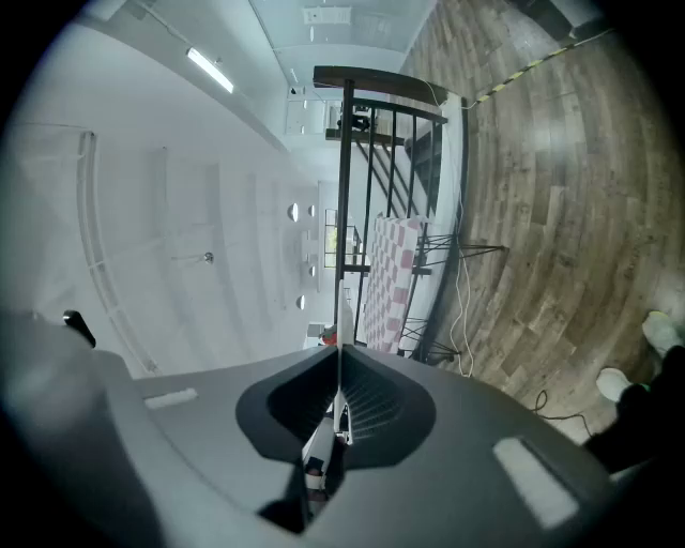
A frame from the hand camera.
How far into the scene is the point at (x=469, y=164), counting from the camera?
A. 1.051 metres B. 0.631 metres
A
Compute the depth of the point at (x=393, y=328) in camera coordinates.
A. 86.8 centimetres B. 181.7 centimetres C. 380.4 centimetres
A
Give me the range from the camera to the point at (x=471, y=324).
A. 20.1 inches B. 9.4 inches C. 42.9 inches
C
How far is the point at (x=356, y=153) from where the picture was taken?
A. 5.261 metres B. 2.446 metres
B
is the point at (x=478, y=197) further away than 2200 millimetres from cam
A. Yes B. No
B
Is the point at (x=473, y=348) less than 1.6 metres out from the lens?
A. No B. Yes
B
